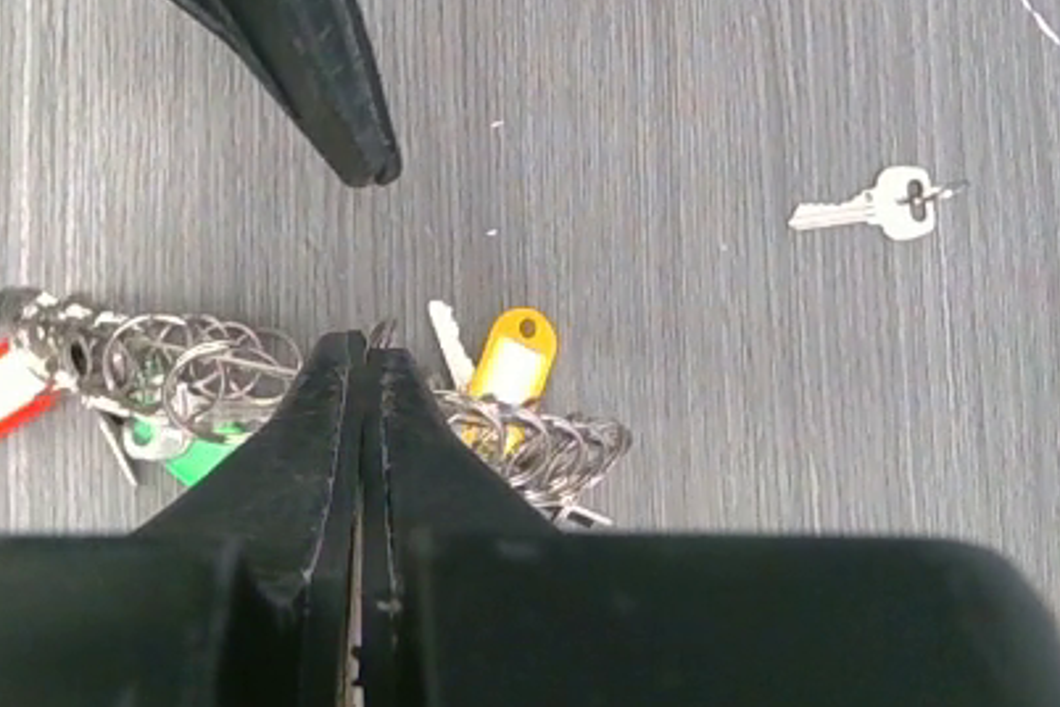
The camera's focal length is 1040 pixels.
Using the usual image convention with the origin at the top-left corner, which has a smaller row index: the yellow tag seen at 520,349 or the silver key seen at 895,204?
=> The silver key
If the arm carries something sideways from the yellow tag seen at 520,349 to the silver key seen at 895,204, which direction does it move across the picture, right or left?
=> Right
If the arm is centered on the silver key seen at 895,204 and needs to be centered on the yellow tag seen at 520,349, does it move left or right in the camera view?
=> Left
